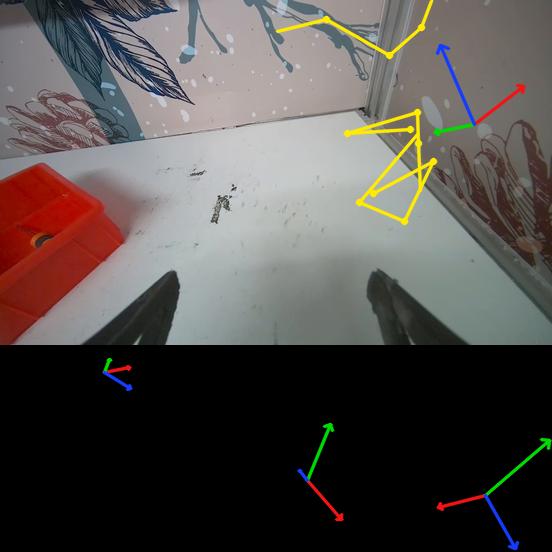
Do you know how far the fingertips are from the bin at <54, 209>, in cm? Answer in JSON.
{"result_cm": 38.4}
